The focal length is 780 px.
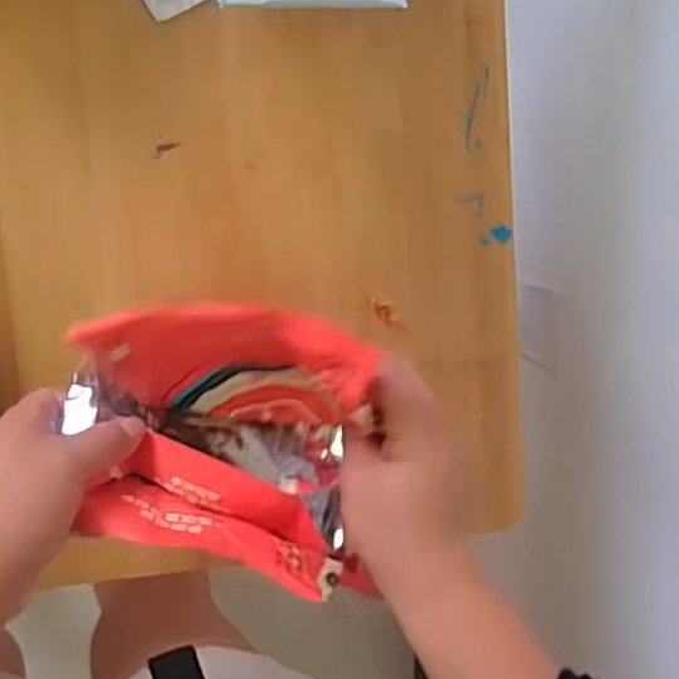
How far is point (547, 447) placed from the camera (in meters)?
0.825

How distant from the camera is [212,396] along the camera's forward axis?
1.469 ft

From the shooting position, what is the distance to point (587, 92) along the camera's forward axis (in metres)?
0.711

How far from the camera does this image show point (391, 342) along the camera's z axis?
539 mm

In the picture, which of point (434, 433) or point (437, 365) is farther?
point (437, 365)

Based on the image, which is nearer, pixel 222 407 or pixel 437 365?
pixel 222 407

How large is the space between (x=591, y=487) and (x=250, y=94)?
0.490m

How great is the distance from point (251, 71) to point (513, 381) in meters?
0.276

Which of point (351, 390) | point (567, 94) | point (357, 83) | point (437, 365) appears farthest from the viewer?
point (567, 94)

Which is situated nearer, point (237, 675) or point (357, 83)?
point (357, 83)

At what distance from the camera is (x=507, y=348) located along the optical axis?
55.8 centimetres

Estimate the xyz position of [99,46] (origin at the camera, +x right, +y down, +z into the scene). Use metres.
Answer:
(-0.151, -0.185, 0.458)

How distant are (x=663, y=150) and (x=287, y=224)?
0.312 meters

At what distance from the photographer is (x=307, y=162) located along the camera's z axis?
0.502 metres

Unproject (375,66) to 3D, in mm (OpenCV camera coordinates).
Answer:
(23, -180, 499)

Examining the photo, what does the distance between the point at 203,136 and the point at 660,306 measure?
38.9 cm

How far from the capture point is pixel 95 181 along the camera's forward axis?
47.7 cm

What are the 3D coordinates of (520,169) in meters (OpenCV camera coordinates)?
(0.190, -0.184, 0.844)

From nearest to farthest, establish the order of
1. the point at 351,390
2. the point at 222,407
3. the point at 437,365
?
the point at 351,390
the point at 222,407
the point at 437,365

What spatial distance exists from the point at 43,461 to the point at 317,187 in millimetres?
251

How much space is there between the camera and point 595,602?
2.495 ft

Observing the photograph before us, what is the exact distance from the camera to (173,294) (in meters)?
0.505

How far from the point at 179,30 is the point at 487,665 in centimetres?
38.5
